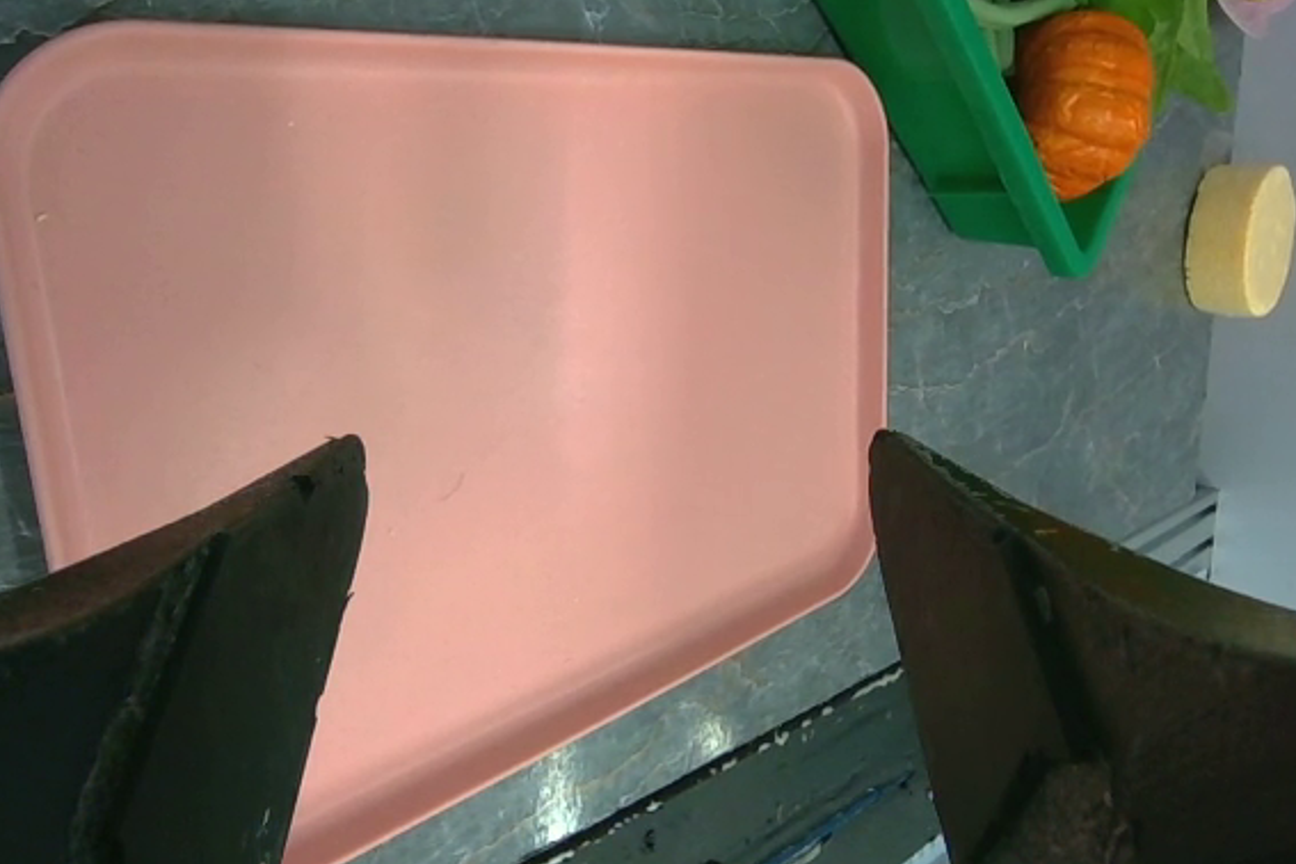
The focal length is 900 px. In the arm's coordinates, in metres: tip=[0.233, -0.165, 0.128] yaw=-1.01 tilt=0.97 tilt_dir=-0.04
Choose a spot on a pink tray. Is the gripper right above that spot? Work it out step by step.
Pink tray: pixel (579, 277)
Going straight down, the gripper lands at: (335, 378)
Error right in the image: about 0.081 m
Error up in the image: about 0.024 m
Image right, in the arm's axes = (cos(yaw), sin(yaw)) = (cos(-1.01), sin(-1.01)) = (0.532, -0.847)
Image up, in the arm's axes = (-sin(yaw), cos(yaw)) = (0.847, 0.532)
Move = error right * image right + error up * image up = 0.081 * (0.532, -0.847) + 0.024 * (0.847, 0.532) = (0.063, -0.056) m
New position = tip + move = (0.233, -0.165) + (0.063, -0.056) = (0.296, -0.221) m
Length of the move = sqrt(0.063^2 + (-0.056)^2) = 0.084 m
Lined up (within 0.02 m)? 0.084 >= 0.02, so no
